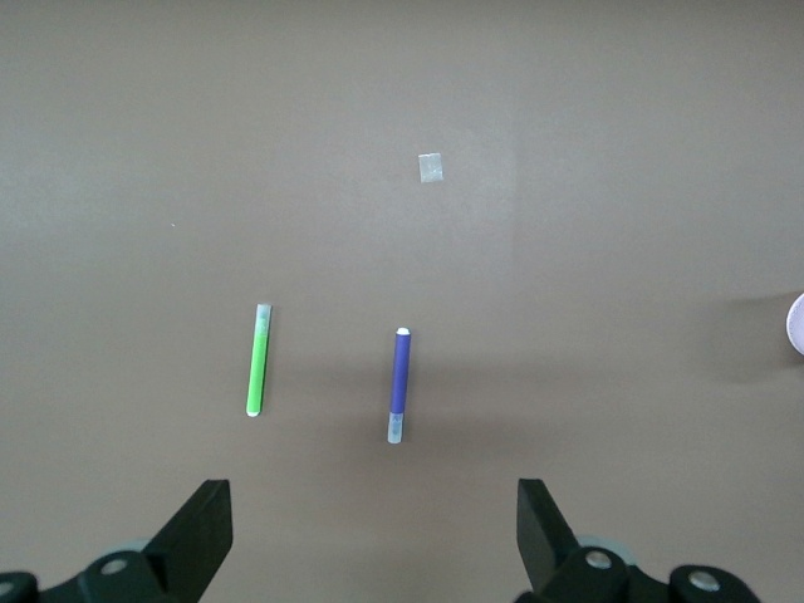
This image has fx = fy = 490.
From the tips of the fingers, how far forward along the approach axis is the green pen near 256,359 (centimetres)? -> I'd say 39.2 centimeters.
Left or right: where is the green pen near 256,359 relative to the jaws? -> Pretty sure it's left.
